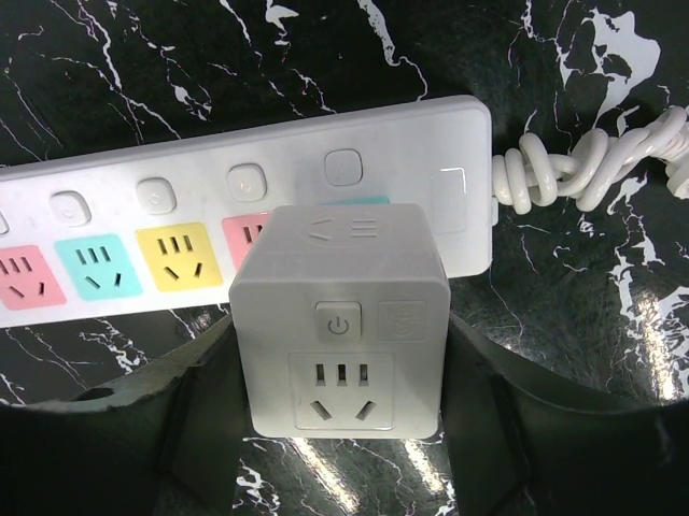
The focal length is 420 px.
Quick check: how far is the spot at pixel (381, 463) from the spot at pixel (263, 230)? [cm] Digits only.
23.5
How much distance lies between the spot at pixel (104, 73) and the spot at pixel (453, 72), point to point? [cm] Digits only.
15.7
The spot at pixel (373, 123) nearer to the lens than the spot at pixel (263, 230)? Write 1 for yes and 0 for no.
0
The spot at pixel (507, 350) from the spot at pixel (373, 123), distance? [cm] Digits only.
10.6
